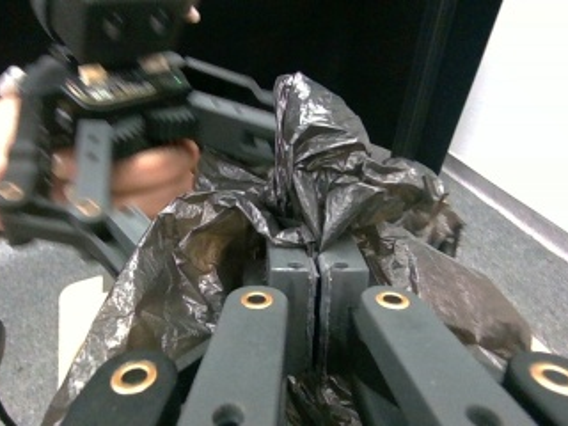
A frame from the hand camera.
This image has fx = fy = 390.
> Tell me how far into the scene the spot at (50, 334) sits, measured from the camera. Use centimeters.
I'd say 120.4 centimeters.
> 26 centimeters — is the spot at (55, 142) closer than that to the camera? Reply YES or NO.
YES
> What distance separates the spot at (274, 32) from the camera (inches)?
Close to 57.8 inches.
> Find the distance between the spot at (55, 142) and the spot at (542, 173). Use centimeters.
About 179.5 centimeters.
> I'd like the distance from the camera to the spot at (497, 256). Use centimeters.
It's 150.8 centimeters away.
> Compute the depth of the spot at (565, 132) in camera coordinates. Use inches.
It's about 56.1 inches away.
